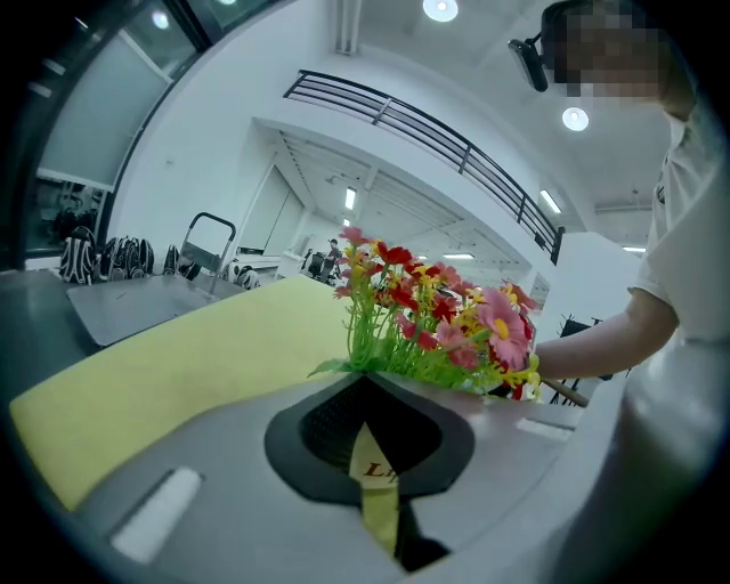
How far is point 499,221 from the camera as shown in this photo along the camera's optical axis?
226.4 centimetres

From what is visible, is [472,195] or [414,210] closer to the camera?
[472,195]

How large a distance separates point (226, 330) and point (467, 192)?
296.3 cm

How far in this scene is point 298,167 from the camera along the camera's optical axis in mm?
3531

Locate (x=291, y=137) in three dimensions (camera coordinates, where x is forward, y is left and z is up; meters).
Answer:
(2.350, 1.293, 2.688)

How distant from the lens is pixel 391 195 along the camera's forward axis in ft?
10.893

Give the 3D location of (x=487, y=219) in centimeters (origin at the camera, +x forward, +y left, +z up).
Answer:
(224.1, -190.7, 106.9)

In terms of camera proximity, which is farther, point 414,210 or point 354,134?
point 414,210

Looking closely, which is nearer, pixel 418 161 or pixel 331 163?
pixel 418 161

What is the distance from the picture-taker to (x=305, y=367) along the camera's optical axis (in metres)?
0.235

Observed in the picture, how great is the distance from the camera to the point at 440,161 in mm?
2002

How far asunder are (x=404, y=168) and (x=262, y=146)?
243.2 centimetres

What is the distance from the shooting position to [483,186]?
234.8 centimetres

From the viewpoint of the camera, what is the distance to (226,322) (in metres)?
0.235

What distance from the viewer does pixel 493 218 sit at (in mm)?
2245

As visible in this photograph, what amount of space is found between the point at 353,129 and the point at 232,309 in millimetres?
2665

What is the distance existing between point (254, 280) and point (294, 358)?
326.4 cm
